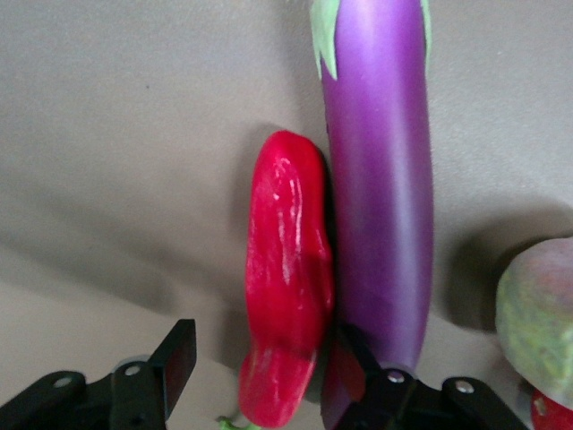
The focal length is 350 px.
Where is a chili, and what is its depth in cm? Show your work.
Location: (286, 268)
Opposite edges: (246, 277), (333, 282)
Size in the image = sqrt((333 - 246)^2 + (282 - 277)^2) = 87 px
True size ≈ 3.5 cm
Distance = focal length * true size / size in the image = 350 * 3.5 / 87 = 14.1 cm
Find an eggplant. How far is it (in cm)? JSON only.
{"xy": [380, 179], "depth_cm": 11.8}
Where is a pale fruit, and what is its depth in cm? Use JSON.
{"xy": [537, 322], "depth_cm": 14.1}
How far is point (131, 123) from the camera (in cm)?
14.4
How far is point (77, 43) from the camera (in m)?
0.13
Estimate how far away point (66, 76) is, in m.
0.14
